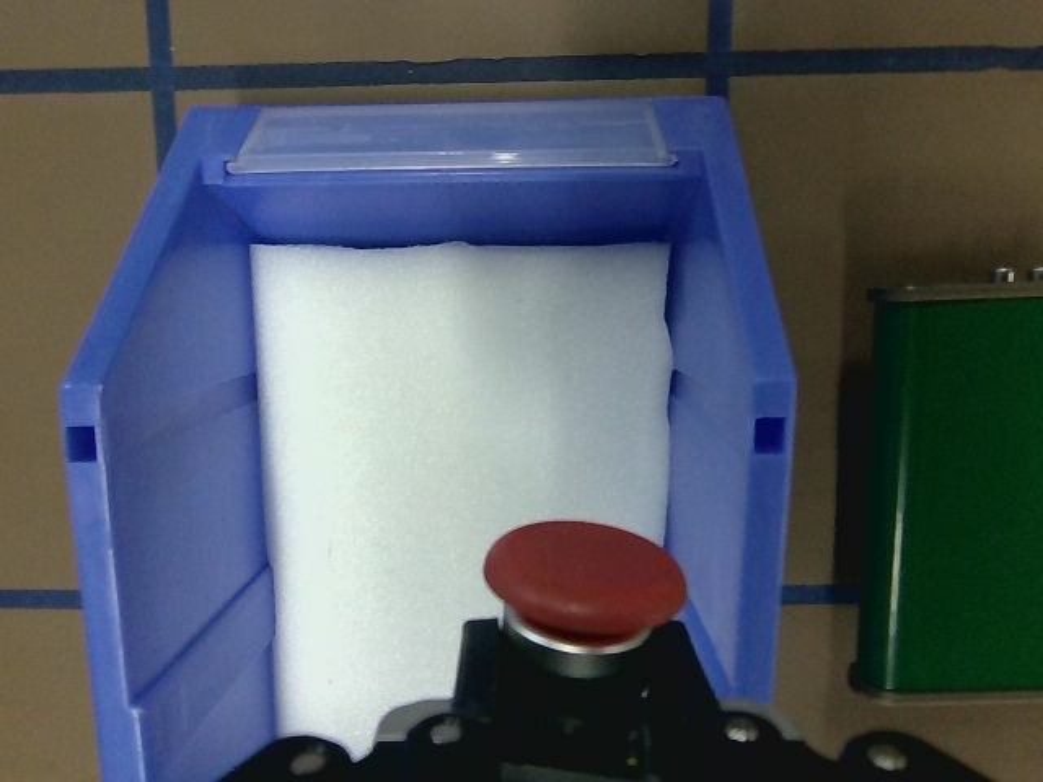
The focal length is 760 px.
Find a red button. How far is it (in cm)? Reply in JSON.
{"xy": [584, 582], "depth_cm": 14.3}
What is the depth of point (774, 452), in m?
0.213
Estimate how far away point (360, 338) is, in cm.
30.9
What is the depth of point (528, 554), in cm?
15.2
